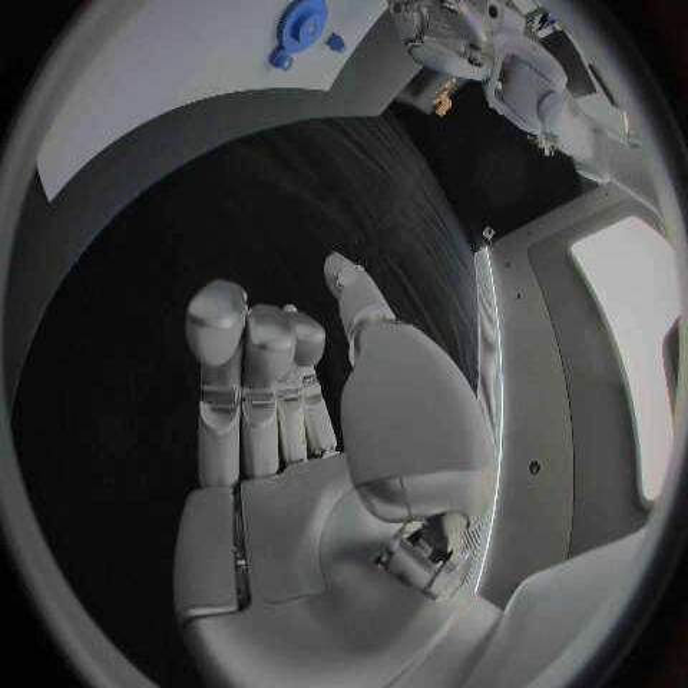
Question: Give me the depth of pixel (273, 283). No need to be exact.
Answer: 0.7 m

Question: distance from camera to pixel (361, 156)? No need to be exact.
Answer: 1.1 m

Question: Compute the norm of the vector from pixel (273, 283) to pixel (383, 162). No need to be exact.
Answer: 1.2 m

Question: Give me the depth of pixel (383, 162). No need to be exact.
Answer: 1.2 m

